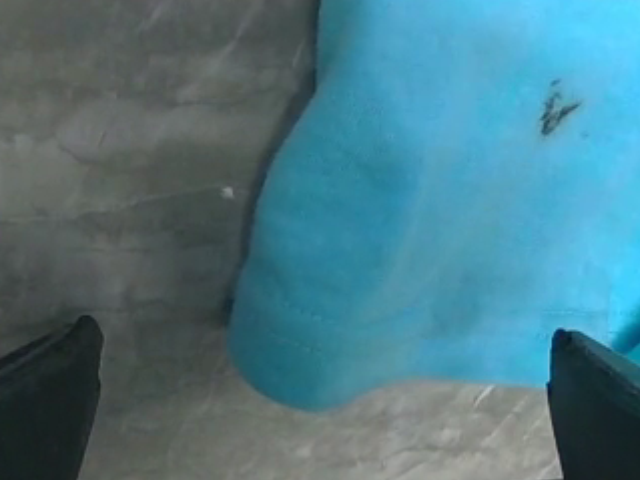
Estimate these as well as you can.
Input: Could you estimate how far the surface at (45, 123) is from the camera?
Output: ~5.2 inches
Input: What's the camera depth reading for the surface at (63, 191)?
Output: ~5.4 inches
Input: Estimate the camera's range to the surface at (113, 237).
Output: ~5.7 inches
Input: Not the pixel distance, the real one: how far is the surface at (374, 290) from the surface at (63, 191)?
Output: ~2.4 inches
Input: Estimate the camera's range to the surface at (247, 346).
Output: ~6.2 inches
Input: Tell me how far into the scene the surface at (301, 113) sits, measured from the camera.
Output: ~5.9 inches
